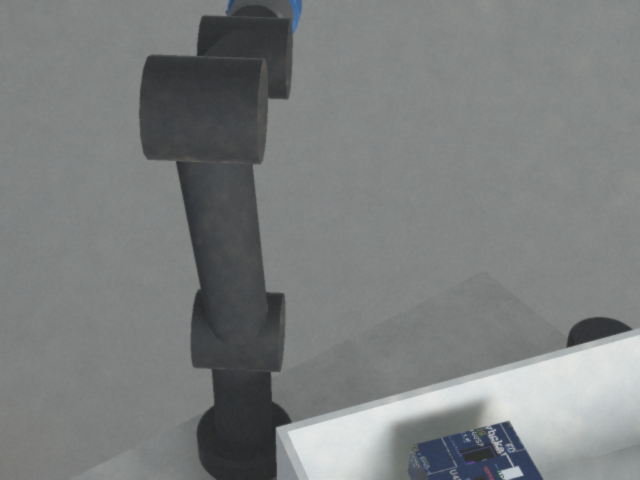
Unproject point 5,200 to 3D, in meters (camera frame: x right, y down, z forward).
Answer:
(-0.805, -0.101, 3.012)

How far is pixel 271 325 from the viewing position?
3.495 feet

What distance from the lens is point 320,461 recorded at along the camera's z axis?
1049mm

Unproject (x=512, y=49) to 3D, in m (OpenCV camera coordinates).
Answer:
(0.591, -0.585, 3.611)

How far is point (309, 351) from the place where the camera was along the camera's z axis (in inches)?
102.16

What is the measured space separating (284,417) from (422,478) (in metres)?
0.235

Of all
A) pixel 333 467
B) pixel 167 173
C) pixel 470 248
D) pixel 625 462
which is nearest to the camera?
pixel 333 467

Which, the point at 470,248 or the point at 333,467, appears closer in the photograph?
the point at 333,467

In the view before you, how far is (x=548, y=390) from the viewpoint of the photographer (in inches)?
43.51

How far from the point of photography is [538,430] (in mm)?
1139

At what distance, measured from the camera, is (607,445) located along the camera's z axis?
119.8cm

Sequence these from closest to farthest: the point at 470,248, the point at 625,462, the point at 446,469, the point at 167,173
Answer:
the point at 446,469 < the point at 625,462 < the point at 470,248 < the point at 167,173

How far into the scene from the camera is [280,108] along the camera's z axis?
3.350 m

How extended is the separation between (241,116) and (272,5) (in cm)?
37.3

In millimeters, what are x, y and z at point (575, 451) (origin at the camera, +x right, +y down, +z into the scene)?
(257, 213, 1184)

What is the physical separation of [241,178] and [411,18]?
2984 mm

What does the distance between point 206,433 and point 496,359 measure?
0.344 meters

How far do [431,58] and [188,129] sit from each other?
9.320 feet

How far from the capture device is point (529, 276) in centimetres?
279.3

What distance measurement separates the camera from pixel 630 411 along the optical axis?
117.5cm

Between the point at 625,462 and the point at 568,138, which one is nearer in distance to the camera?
the point at 625,462

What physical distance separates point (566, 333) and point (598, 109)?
949mm

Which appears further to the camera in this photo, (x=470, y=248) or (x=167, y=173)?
(x=167, y=173)
